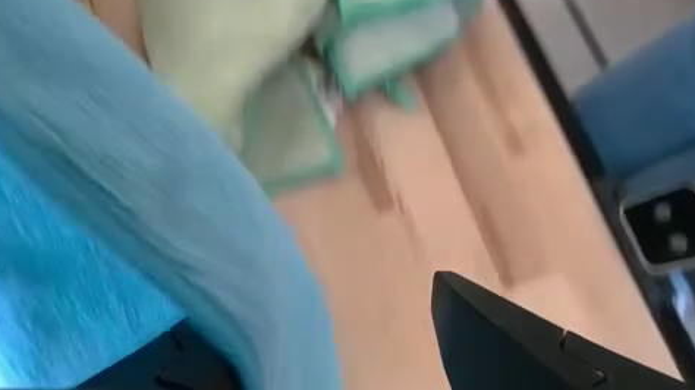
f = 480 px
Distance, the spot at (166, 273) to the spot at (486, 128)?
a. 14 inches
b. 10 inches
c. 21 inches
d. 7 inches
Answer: b
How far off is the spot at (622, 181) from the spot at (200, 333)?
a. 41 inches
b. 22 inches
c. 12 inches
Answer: c
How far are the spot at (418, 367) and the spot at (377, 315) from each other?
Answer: 1 inch.
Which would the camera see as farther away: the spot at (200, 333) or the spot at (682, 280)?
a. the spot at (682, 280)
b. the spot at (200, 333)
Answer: a
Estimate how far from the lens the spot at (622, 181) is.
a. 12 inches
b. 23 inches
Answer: a
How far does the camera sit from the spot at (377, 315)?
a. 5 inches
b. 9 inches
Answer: b
